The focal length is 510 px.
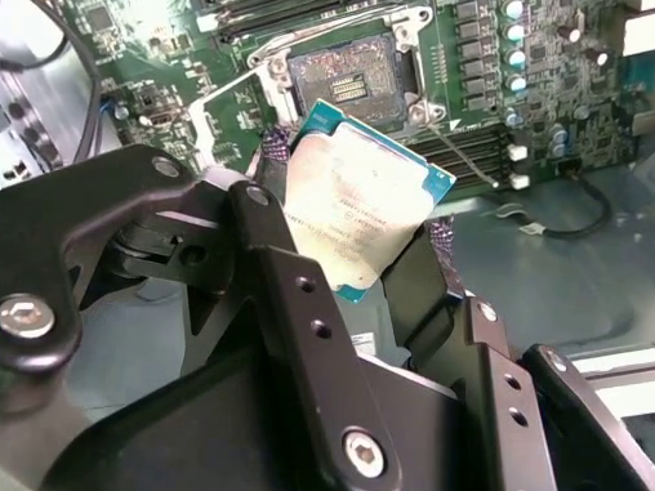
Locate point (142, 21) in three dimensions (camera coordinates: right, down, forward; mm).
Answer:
(-100, -122, 270)

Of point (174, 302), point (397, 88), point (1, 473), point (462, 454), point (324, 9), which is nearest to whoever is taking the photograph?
point (1, 473)

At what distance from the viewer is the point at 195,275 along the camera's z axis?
10.7 centimetres

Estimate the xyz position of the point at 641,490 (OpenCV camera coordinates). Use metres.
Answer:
(0.051, 0.040, 0.085)

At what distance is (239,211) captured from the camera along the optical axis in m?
0.103

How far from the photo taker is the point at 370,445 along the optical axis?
64mm

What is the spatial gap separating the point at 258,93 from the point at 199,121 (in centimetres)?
6.1

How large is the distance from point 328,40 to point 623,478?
24.5cm

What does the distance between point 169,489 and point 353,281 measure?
0.108 metres

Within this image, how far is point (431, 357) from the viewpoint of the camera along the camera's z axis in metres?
0.120

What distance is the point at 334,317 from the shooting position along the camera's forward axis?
8.3 cm

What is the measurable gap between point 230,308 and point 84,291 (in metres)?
0.026

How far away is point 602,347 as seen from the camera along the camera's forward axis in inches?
8.89

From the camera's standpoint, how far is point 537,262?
280 millimetres

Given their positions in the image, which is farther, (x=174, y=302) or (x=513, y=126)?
(x=174, y=302)

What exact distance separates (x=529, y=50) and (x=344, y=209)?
198 mm

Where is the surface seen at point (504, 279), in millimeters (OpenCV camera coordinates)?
(94, 18, 275)

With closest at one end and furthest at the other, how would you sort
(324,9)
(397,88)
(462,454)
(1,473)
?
1. (1,473)
2. (462,454)
3. (324,9)
4. (397,88)

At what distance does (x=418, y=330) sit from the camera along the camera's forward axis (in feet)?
0.436

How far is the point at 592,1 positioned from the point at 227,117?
207 mm

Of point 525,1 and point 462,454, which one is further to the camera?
point 525,1

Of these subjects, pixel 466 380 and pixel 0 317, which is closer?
pixel 0 317

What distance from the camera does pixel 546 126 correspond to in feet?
1.007
